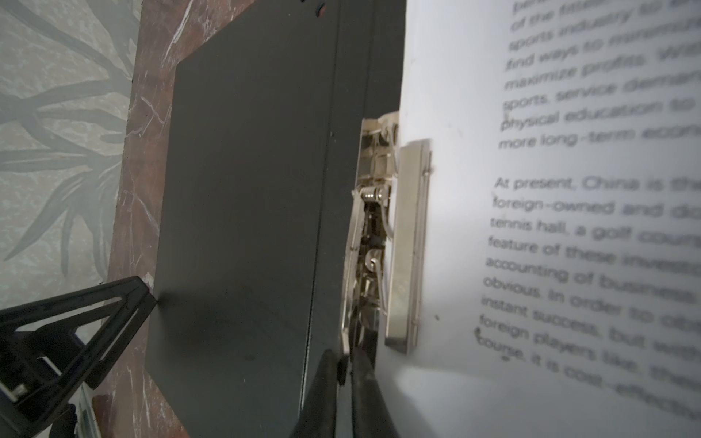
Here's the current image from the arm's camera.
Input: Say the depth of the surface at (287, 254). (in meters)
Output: approximately 0.13 meters
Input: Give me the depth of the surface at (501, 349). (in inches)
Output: approximately 3 inches
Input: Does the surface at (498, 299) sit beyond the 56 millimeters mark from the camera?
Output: yep
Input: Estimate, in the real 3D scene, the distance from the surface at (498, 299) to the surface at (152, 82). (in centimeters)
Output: approximately 46 centimeters
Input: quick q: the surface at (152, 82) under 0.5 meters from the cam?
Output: yep
